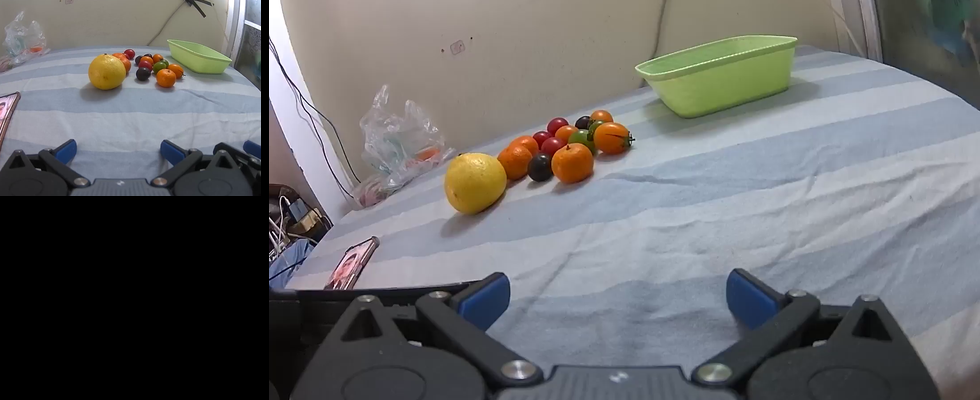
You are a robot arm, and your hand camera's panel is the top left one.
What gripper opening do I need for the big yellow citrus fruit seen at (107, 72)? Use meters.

0.06 meters

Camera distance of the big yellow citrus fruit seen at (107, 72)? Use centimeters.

20 centimeters

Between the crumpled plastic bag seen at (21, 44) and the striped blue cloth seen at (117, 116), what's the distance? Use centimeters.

56 centimeters

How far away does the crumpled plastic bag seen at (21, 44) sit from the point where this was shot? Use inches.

16 inches

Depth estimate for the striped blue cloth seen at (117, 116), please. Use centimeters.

19 centimeters

